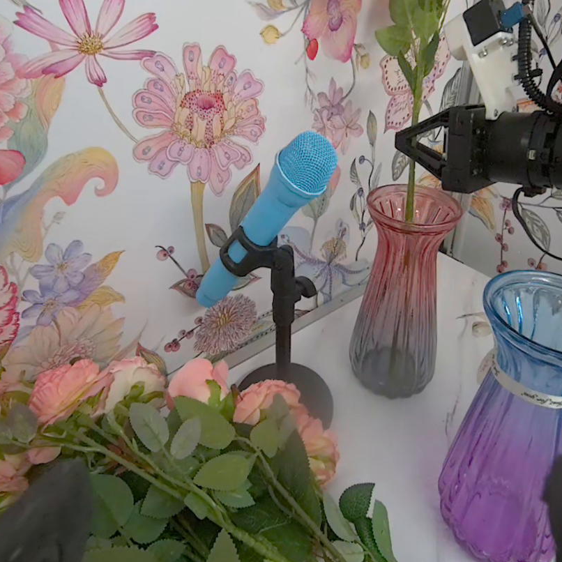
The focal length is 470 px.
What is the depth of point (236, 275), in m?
0.466
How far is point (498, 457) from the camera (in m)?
0.361
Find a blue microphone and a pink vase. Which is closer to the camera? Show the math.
Blue microphone: at (306, 162), depth ≈ 37.3 cm
Pink vase: at (394, 323), depth ≈ 51.2 cm
Depths: 37.3 < 51.2
Closer: blue microphone
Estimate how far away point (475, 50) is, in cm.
38.7
